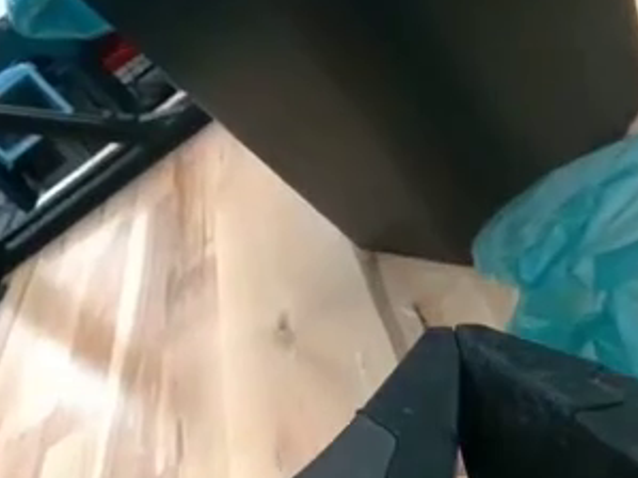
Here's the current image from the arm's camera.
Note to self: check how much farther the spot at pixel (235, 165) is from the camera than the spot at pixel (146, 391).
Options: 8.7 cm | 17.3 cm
17.3 cm
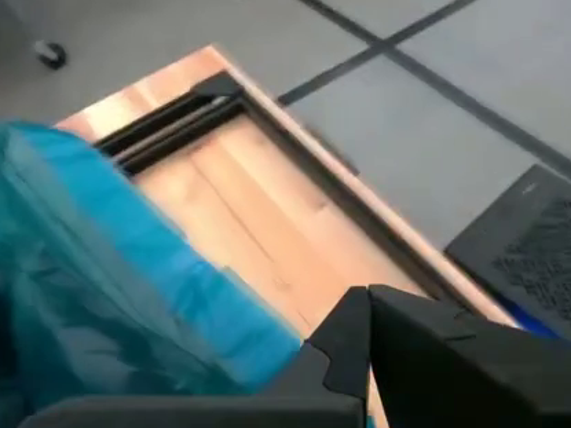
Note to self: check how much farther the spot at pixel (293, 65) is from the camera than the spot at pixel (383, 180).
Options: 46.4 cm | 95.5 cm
46.4 cm
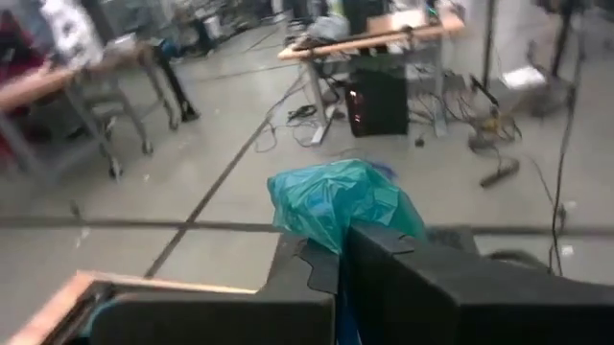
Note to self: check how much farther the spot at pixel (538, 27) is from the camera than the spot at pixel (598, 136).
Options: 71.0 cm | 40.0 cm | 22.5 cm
40.0 cm
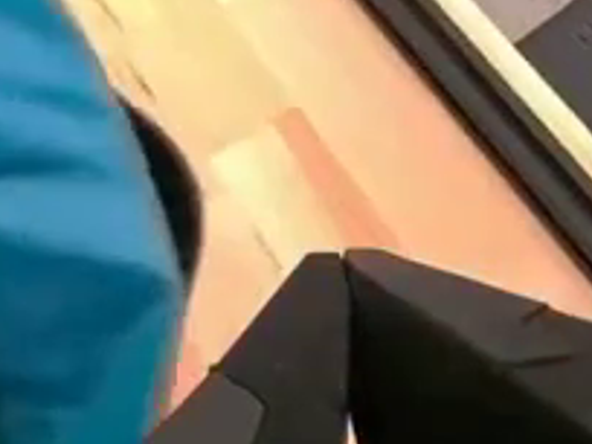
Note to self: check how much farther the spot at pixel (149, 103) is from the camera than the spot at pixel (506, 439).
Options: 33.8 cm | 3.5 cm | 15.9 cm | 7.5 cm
33.8 cm
